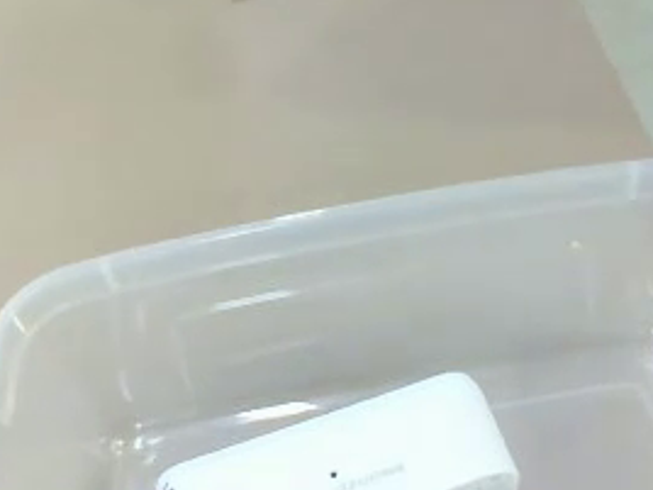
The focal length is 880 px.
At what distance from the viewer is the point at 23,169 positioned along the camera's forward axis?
56.4cm

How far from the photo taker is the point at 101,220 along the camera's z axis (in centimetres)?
52.2

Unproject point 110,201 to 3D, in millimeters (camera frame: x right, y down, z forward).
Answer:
(-133, -27, 531)

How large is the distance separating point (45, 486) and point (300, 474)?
4.51 inches

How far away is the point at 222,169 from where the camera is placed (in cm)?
53.5

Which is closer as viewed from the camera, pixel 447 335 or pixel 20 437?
pixel 20 437

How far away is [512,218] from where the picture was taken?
36.6cm

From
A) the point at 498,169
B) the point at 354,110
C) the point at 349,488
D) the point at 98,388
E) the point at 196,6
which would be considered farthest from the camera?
the point at 196,6

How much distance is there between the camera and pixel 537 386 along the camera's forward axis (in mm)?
409

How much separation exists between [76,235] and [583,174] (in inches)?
11.96

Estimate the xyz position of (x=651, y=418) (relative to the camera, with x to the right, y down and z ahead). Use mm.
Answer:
(153, 81, 390)

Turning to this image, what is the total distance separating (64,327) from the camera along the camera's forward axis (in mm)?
363

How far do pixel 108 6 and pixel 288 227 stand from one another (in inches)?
15.71

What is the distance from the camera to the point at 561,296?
1.307 feet

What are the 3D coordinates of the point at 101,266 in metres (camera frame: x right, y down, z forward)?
(-0.094, 0.009, 0.359)

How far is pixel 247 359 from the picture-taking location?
40.4 centimetres

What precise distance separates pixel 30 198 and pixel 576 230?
34.4 cm

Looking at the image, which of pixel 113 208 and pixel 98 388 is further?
pixel 113 208

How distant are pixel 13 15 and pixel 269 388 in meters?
0.450

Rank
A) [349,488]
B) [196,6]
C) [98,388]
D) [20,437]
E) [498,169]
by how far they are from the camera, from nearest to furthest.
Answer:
[349,488] < [20,437] < [98,388] < [498,169] < [196,6]

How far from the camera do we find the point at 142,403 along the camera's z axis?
410mm

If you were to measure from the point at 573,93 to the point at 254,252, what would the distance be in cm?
27.4

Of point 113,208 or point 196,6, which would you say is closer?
point 113,208
